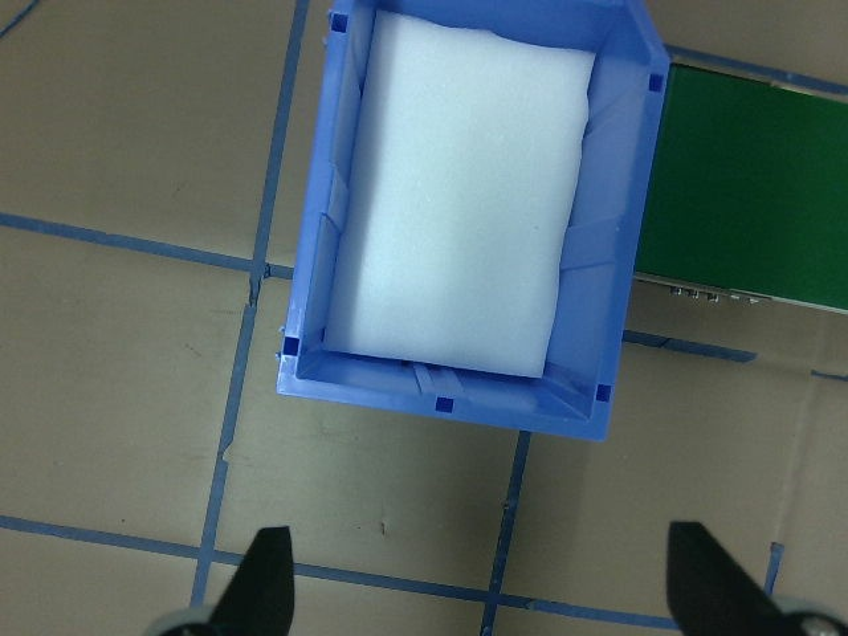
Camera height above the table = 19 in
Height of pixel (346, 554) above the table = 0 in
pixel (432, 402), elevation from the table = 5 in
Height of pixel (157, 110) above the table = 0 in
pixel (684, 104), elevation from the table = 3 in
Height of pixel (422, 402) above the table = 5 in
